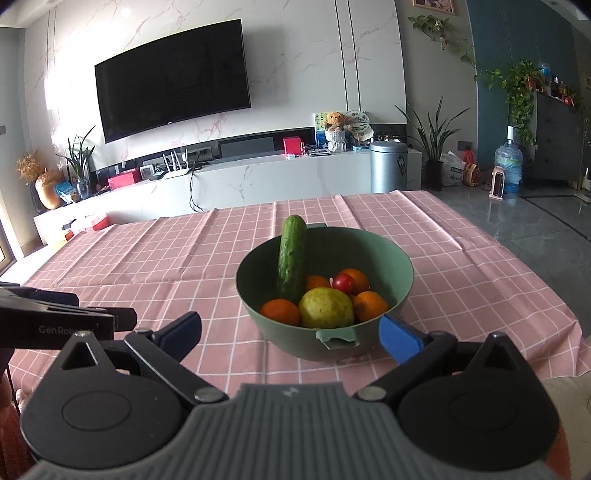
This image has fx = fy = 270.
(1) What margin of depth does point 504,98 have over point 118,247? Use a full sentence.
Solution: The offset in depth of point 504,98 relative to point 118,247 is 111 centimeters.
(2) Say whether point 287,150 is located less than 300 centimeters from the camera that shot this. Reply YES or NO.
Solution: YES
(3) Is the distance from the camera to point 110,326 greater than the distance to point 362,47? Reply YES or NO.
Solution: NO
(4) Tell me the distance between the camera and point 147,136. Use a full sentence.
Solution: Point 147,136 is at a depth of 185 centimeters.
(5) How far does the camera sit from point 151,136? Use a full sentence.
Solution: The depth of point 151,136 is 185 centimeters.
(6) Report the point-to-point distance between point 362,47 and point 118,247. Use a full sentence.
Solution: The real-world distance between point 362,47 and point 118,247 is approximately 206 centimeters.
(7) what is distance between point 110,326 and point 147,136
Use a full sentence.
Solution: The 3D distance between point 110,326 and point 147,136 comes to 220 centimeters.
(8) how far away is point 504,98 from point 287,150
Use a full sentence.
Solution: The actual distance between point 287,150 and point 504,98 is close to 217 centimeters.
